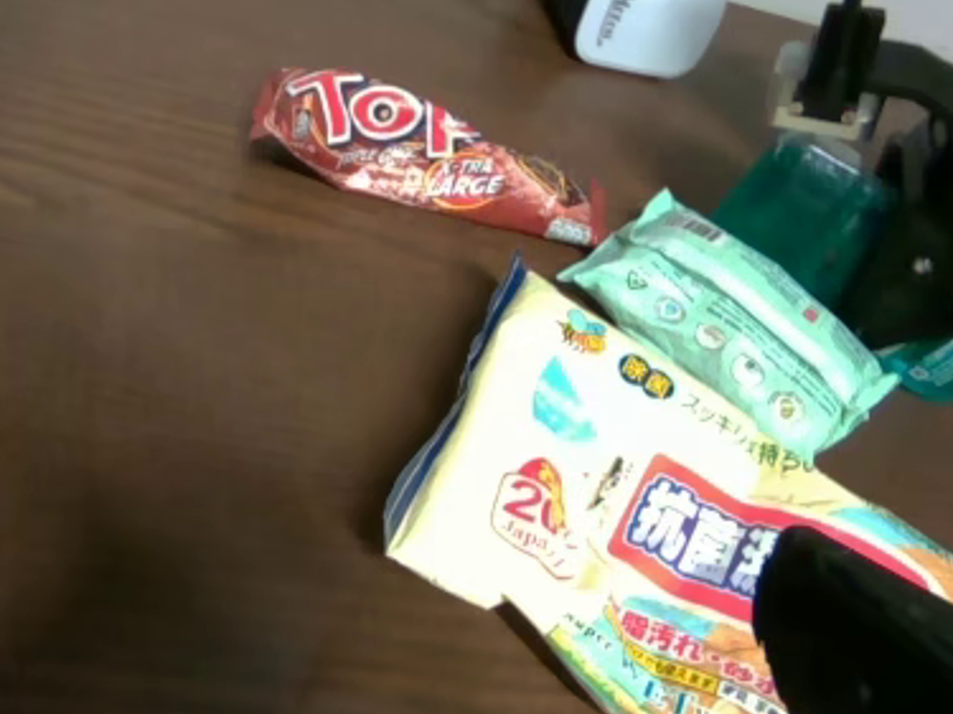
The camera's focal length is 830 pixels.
Is the robot's tool lined up with the red wrapper, allowing 10 mm of error?

No

Is the bottle at (806, 204) left or right of the gripper, and by how much, in mm? A rough figure will do.

Right by 183 mm

Operator check: the pale green packet left or right of TCP?

Right

What's the camera's distance to the pale green packet, in mm? A rough figure will do.

~326 mm

